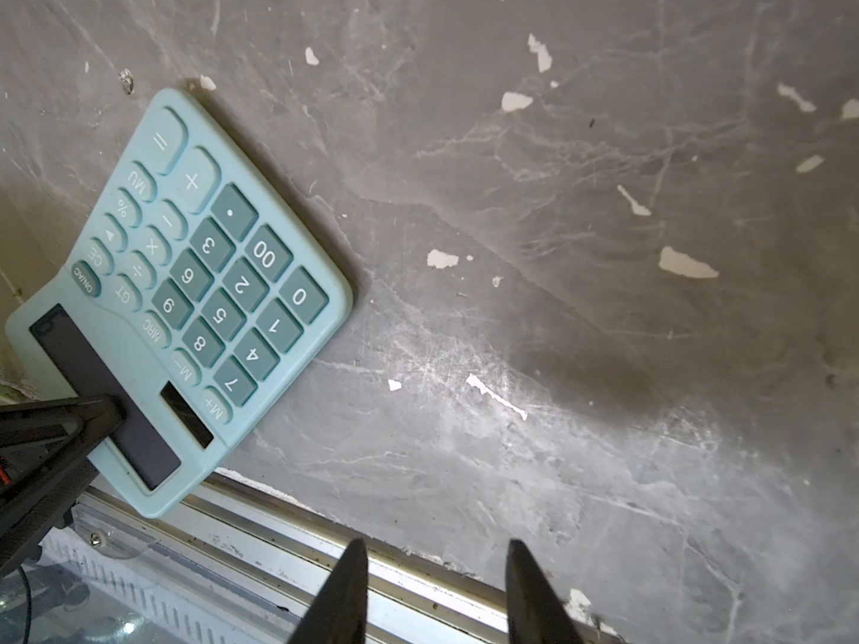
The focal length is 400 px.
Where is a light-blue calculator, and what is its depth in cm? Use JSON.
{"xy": [197, 297], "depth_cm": 17.6}
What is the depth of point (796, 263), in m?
0.116
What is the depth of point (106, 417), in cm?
18.8
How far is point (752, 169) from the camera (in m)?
0.115
